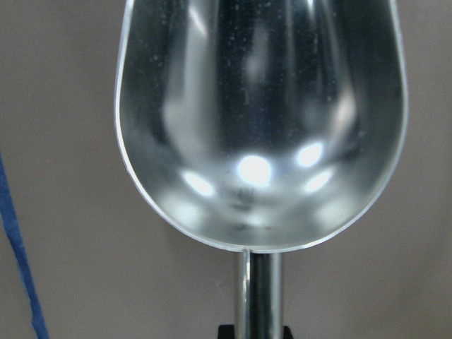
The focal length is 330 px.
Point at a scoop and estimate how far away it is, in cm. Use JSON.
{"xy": [261, 109], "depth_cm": 15.0}
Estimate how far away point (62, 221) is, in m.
0.200
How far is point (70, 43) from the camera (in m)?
0.178
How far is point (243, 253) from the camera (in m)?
0.120
